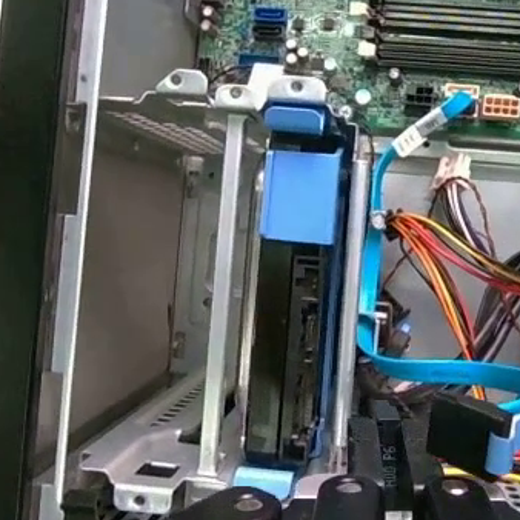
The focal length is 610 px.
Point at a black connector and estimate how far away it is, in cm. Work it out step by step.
Position in the image: (463, 422)
Edge pixels: (455, 464), (475, 400)
Size in pixels = sqrt((475 - 455)**2 + (464 - 400)**2) = 67 px
Real size ~ 1.4 cm
Depth = focal length * real size / size in pixels = 610 * 1.4 / 67 = 12.7 cm
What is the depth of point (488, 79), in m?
0.317
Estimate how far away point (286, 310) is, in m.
0.184
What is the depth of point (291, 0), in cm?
32.7
